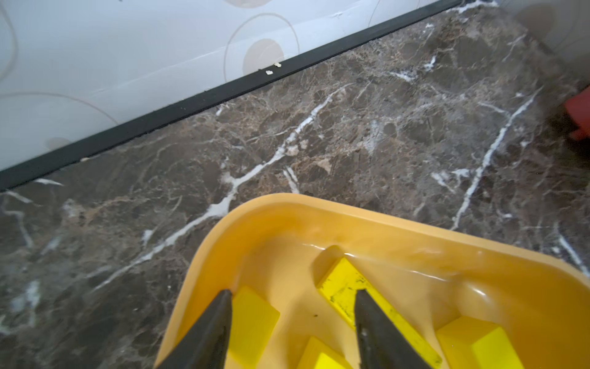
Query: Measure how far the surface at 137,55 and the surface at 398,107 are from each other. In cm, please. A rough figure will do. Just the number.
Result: 26
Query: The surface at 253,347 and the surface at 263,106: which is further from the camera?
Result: surface at 263,106
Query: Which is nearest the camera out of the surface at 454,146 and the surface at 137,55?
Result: surface at 137,55
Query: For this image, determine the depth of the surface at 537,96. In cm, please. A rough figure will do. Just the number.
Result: 26
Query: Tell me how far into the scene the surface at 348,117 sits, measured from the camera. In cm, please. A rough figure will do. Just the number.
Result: 22
